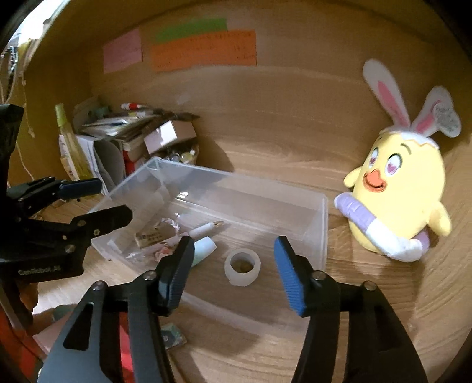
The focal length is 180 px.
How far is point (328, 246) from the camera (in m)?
0.227
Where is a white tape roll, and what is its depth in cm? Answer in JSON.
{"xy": [236, 278], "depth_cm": 17.9}
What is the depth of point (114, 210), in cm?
12.2
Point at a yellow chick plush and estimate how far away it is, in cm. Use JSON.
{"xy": [376, 214], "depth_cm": 16.1}
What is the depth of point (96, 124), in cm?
27.8
